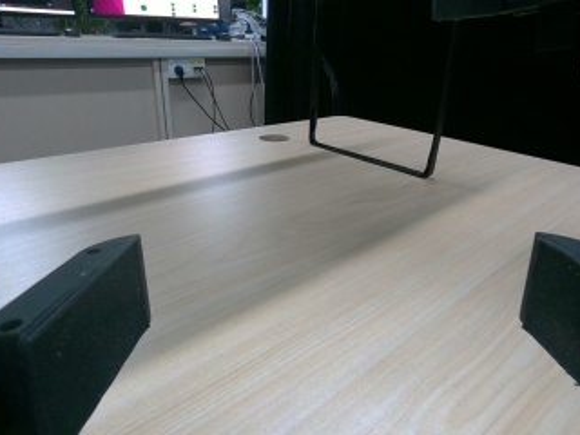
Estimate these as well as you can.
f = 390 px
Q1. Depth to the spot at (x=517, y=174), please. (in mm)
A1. 492

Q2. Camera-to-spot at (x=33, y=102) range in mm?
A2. 1426

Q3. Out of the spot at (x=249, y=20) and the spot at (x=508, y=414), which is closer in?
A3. spot at (x=508, y=414)

